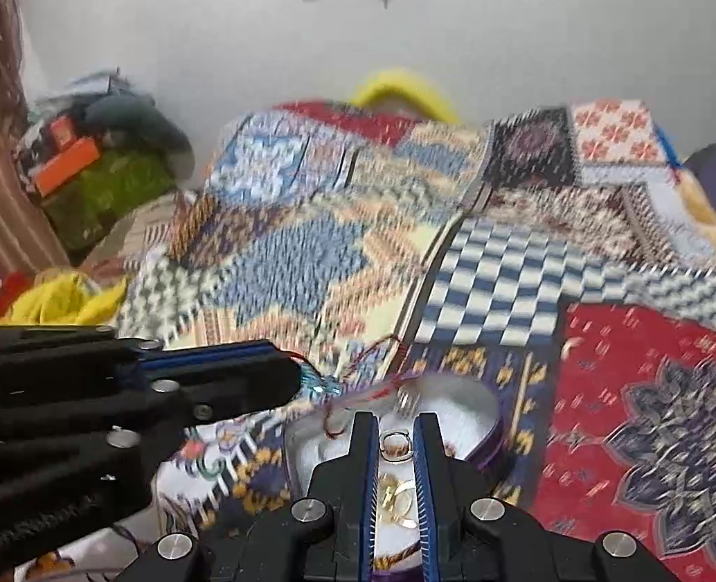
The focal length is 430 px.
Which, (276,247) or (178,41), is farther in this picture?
(178,41)

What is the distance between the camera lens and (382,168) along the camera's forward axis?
1.802 feet

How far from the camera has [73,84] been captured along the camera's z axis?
4.275ft

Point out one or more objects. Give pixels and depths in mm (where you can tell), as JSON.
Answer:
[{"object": "yellow cloth", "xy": [54, 294], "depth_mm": 613}, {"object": "red cord", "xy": [381, 393]}, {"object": "patchwork quilt", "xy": [678, 418], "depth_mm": 154}, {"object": "heart-shaped tin", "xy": [481, 408], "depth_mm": 173}, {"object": "small silver ring", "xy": [397, 440]}]

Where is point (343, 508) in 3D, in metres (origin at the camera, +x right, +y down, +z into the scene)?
(-0.003, 0.044, 0.079)

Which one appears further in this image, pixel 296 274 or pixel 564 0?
pixel 564 0

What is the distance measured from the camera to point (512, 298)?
26.2cm

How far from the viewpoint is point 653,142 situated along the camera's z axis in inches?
18.85

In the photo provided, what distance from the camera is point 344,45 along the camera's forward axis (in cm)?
123.7

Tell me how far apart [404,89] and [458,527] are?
4.531 ft

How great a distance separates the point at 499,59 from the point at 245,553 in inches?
54.07

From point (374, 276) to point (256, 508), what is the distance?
17.3 centimetres

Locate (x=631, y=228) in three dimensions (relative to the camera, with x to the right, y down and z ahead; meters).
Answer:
(0.283, -0.071, 0.379)

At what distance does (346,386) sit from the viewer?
245 millimetres

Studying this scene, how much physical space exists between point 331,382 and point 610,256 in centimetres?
26.2

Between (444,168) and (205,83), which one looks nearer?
(444,168)

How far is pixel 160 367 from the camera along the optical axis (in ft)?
0.431

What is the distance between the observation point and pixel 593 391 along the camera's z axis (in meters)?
0.185
